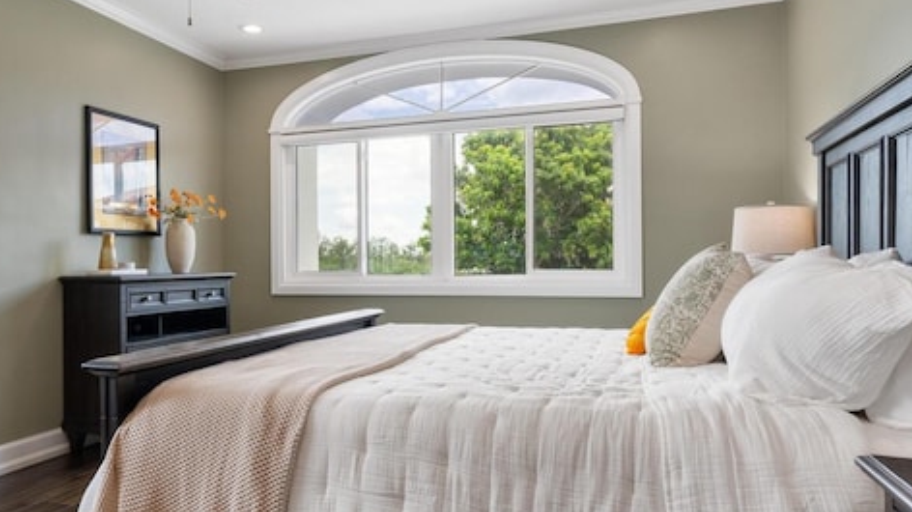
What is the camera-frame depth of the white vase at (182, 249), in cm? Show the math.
Edge pixels: (180, 218), (182, 274)
Real size parallel to the image plane ≈ 37.5 cm
Size in pixels = √((182 − 180)² + (274 − 218)²) = 56 px
Focal length ≈ 670 px
Distance from the camera = focal length × real size / size in pixels = 670 × 37.5 / 56 = 448.7 cm
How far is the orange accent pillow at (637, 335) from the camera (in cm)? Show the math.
Edge pixels: (645, 311), (639, 356)
Real size parallel to the image plane ≈ 16.9 cm
Size in pixels = √((645 − 639)² + (356 − 311)²) = 45 px
Distance from the camera = focal length × real size / size in pixels = 670 × 16.9 / 45 = 251.6 cm
